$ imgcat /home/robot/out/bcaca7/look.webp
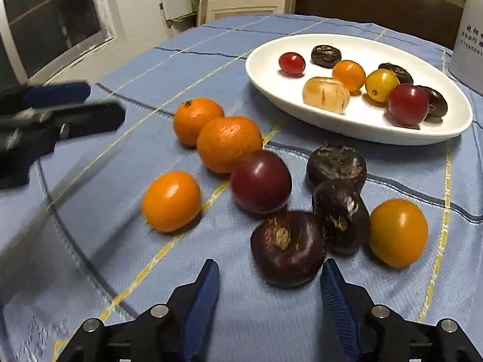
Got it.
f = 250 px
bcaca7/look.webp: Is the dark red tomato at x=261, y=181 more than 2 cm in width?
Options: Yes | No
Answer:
Yes
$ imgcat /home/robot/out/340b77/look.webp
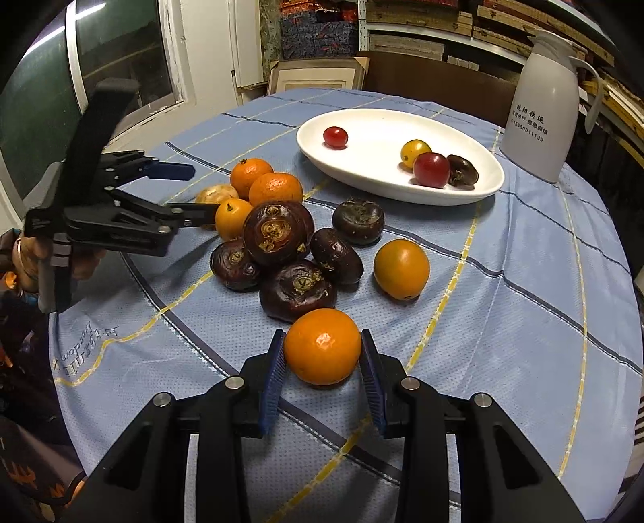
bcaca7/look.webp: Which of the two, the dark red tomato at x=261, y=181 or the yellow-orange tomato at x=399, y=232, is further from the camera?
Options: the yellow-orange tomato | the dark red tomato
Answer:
the dark red tomato
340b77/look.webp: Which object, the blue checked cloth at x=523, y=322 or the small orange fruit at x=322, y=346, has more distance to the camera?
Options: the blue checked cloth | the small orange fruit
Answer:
the blue checked cloth
